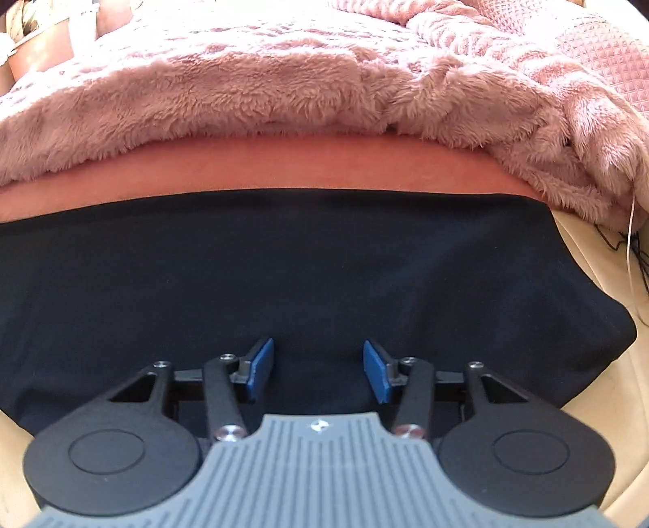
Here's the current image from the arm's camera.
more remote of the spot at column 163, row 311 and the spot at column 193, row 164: The spot at column 193, row 164
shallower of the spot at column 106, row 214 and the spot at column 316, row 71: The spot at column 106, row 214
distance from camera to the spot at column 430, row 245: 0.216 metres
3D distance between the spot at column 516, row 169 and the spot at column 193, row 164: 0.369 metres
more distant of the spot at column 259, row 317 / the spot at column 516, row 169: The spot at column 516, row 169
